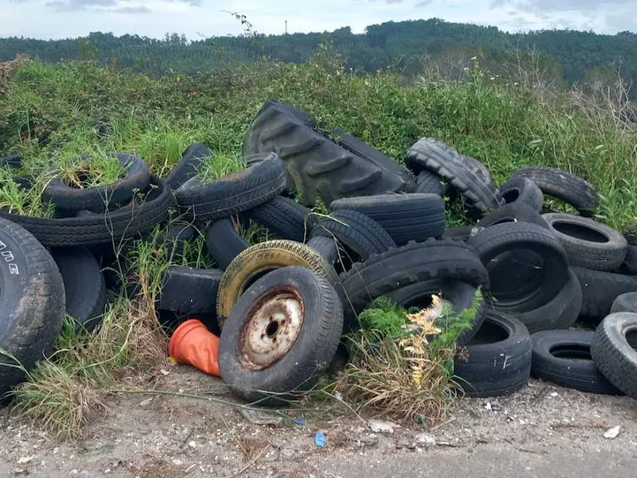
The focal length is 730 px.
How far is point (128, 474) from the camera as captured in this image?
3.65 m

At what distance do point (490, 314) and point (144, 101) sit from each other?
5.44 metres

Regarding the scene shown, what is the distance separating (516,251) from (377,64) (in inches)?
242

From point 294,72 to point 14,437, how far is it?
616 centimetres

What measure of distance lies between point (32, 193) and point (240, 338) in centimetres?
227

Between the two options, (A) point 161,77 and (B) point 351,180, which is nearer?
(B) point 351,180

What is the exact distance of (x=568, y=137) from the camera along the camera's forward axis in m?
8.48

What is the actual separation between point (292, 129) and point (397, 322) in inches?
119

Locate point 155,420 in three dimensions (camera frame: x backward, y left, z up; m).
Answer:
(-4.19, 0.94, -1.04)

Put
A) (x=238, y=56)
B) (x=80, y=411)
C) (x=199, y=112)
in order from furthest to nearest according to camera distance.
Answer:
(x=238, y=56)
(x=199, y=112)
(x=80, y=411)

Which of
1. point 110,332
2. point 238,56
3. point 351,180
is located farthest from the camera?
point 238,56

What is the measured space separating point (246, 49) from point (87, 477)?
26.9ft

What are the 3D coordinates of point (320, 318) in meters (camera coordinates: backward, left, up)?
(-4.23, -0.01, -0.46)

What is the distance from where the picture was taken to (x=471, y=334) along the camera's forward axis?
4.40m

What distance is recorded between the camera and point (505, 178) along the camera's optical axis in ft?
26.3

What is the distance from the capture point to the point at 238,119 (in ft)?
26.5

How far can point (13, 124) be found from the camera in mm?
8374

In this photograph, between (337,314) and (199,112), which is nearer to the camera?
(337,314)

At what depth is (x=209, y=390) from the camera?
4.56 meters

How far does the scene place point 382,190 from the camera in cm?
653

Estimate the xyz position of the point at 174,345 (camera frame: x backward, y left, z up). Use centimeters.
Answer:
(-501, 99, -74)

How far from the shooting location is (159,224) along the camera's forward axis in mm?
5576
